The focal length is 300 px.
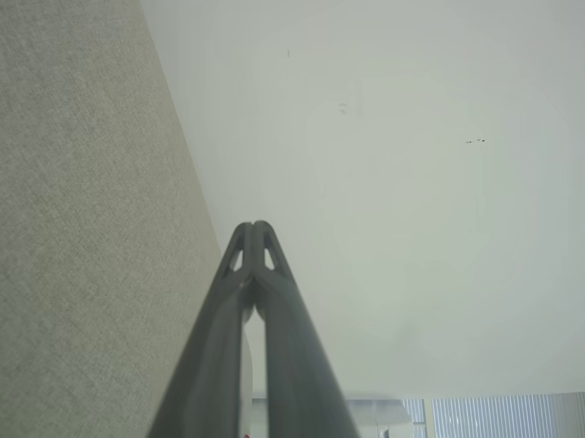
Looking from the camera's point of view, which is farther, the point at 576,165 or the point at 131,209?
the point at 576,165

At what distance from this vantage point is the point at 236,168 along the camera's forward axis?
0.631m

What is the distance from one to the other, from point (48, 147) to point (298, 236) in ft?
2.023

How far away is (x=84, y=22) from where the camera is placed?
0.198m

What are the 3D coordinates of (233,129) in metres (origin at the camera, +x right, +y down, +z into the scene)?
(-0.116, -0.179, 0.580)

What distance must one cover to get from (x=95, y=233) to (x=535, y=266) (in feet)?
3.424

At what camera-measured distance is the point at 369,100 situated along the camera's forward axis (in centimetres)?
56.7

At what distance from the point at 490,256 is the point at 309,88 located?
2.151 feet

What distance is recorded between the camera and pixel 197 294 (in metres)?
0.371

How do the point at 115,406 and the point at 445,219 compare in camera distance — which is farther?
the point at 445,219

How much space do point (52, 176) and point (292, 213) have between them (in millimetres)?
566

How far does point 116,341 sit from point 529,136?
783 millimetres

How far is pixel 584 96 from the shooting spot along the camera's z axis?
0.583 m

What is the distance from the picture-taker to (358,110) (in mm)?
576

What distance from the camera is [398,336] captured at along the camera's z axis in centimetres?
101.9

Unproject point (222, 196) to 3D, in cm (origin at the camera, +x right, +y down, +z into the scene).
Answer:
(-16.0, -5.2, 67.0)

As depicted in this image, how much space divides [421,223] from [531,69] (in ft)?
1.194

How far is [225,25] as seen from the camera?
477mm

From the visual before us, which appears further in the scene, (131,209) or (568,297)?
(568,297)

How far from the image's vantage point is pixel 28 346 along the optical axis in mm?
141

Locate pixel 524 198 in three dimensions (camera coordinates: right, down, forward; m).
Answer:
(0.532, -0.049, 0.717)

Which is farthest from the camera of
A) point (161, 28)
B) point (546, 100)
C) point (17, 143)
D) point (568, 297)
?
point (568, 297)

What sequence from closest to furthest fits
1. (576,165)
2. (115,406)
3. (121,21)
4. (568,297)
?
(115,406)
(121,21)
(576,165)
(568,297)
